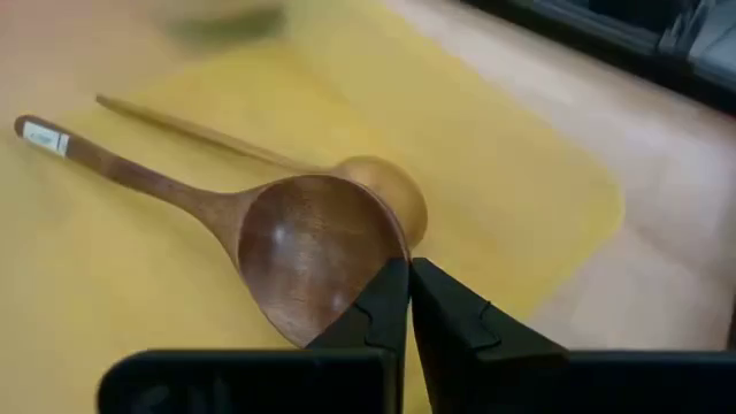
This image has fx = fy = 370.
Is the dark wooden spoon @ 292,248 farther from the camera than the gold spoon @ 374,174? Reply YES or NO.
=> NO.
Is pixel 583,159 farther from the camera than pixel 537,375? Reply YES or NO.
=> YES.
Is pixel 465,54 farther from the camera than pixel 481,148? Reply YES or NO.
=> YES.
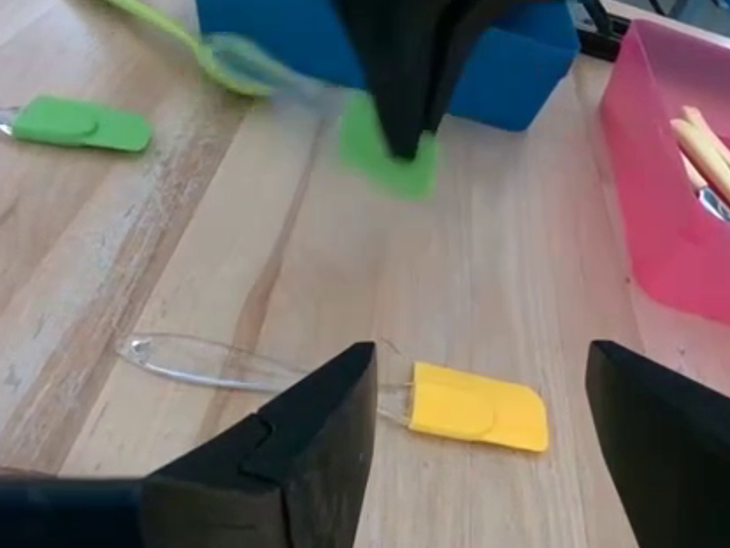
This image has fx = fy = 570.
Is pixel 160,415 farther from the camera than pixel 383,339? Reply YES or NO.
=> NO.
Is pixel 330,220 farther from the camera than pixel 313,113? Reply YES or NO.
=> NO.
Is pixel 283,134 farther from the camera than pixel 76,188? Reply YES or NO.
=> YES.
